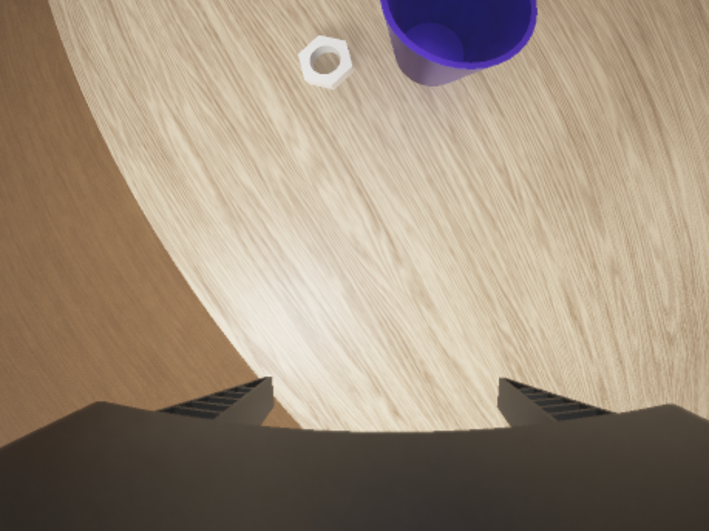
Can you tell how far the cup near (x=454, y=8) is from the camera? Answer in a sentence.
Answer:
The cup near (x=454, y=8) has a depth from the camera of 18.8 centimeters.
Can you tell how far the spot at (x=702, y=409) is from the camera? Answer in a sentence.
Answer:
The spot at (x=702, y=409) has a depth from the camera of 30.0 centimeters.
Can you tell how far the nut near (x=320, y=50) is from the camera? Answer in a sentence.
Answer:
The nut near (x=320, y=50) has a depth from the camera of 22.2 centimeters.
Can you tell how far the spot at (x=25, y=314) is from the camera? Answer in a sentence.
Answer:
The spot at (x=25, y=314) has a depth from the camera of 118.9 centimeters.
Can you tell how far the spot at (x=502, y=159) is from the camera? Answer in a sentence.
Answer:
The spot at (x=502, y=159) has a depth from the camera of 24.4 centimeters.
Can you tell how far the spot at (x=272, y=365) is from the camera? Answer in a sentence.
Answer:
The spot at (x=272, y=365) has a depth from the camera of 30.3 centimeters.
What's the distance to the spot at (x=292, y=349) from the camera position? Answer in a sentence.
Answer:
The distance from the camera to the spot at (x=292, y=349) is 29.8 centimeters.
